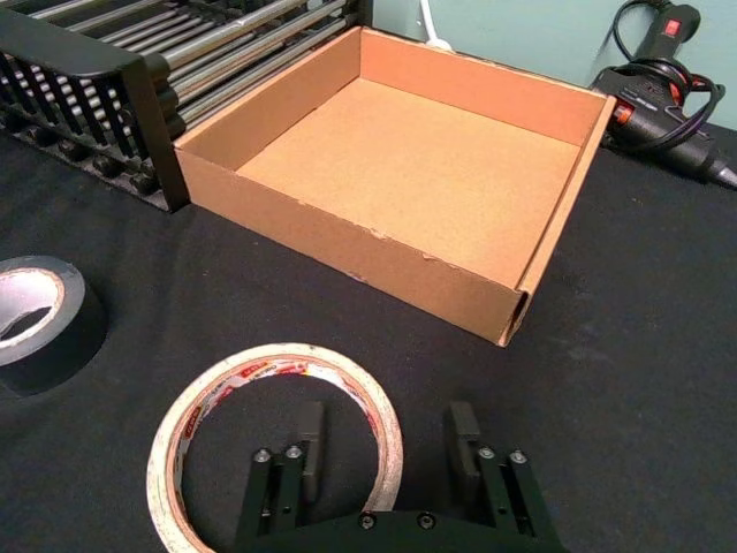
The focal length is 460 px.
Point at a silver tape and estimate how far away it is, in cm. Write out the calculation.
Pixel: (69, 347)
Endpoints: (54, 257), (54, 387)
Apparent size = 387 - 257 = 130 px
True size ~ 5.8 cm
Depth = focal length * true size / apparent size = 460 * 5.8 / 130 = 20.5 cm
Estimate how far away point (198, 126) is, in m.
0.25
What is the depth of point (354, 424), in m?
0.18
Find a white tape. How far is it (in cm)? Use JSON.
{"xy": [278, 356], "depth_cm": 19.5}
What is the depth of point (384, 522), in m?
0.12
